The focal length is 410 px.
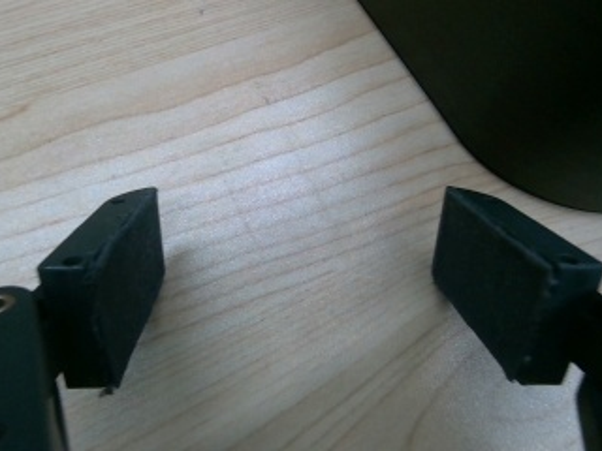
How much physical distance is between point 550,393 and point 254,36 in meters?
0.133

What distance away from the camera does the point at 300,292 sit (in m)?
0.103

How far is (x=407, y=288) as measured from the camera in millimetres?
105

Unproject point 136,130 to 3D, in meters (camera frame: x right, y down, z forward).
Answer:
(-0.050, -0.029, 0.120)

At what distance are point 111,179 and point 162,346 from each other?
0.164ft

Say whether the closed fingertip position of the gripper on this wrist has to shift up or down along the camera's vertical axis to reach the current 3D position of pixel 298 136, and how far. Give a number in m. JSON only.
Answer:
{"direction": "up", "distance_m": 0.029}

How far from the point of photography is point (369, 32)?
5.61 inches

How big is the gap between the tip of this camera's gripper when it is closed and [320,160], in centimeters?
2.3

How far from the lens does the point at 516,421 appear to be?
9.4cm

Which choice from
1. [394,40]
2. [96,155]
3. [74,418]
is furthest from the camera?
[394,40]

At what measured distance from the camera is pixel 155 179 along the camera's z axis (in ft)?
0.372

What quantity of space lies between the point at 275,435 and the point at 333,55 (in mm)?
115

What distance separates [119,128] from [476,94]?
10.2 centimetres

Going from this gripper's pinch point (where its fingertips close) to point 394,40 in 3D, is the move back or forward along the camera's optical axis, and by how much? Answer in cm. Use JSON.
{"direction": "forward", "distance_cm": 2.5}

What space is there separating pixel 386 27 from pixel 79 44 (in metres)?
0.103

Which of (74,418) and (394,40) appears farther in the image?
(394,40)

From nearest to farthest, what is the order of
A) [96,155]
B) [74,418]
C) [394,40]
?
[74,418], [96,155], [394,40]

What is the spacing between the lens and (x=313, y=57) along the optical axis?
13.6 cm

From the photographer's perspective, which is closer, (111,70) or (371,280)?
(371,280)

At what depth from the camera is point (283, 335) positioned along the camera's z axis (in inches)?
3.86

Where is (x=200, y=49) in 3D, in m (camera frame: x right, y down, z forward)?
(-0.034, -0.059, 0.135)

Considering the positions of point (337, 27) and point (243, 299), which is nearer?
point (243, 299)

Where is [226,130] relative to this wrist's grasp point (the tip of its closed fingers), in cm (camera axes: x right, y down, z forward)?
(-2.5, -3.1, 1.0)

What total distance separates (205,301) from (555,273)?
7.3 cm

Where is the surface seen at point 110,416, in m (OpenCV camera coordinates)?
(-0.043, 0.043, 0.088)

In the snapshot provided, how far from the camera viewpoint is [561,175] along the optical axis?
107mm

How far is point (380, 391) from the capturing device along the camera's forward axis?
0.095m
